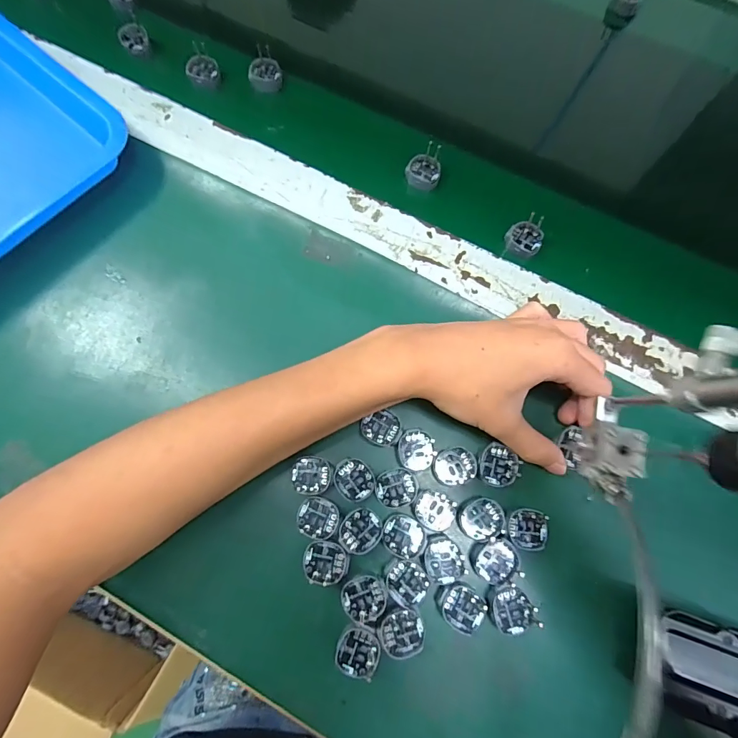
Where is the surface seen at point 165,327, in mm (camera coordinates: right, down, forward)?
(-155, -32, 309)

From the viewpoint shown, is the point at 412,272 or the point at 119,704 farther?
the point at 119,704

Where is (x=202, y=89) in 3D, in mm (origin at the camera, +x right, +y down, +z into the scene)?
(-158, -267, 387)

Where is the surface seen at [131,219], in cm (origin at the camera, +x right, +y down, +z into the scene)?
(-19.4, -12.3, 33.3)

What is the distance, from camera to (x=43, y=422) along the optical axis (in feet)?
0.943

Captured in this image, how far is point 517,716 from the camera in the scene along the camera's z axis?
0.810ft

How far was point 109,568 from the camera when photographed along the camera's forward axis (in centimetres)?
22.3

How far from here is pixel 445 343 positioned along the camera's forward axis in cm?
24.5

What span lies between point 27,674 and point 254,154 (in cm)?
36.9

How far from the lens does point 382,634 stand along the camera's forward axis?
245 millimetres

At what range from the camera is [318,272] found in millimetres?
314

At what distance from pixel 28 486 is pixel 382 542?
205 millimetres

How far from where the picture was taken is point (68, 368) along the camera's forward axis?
0.969 ft

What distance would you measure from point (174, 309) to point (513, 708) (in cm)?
35.4

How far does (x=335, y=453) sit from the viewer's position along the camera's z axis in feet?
0.901

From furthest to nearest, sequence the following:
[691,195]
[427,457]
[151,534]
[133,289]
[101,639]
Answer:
[101,639] → [691,195] → [133,289] → [427,457] → [151,534]

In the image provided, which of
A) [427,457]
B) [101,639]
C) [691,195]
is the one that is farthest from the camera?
[101,639]

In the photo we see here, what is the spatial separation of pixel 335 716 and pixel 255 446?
0.171m

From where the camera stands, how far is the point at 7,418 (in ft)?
0.944

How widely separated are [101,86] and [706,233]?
0.846m

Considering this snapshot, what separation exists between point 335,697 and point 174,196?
38.3 centimetres

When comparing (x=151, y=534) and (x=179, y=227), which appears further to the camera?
(x=179, y=227)

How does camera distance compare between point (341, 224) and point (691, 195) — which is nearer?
point (341, 224)
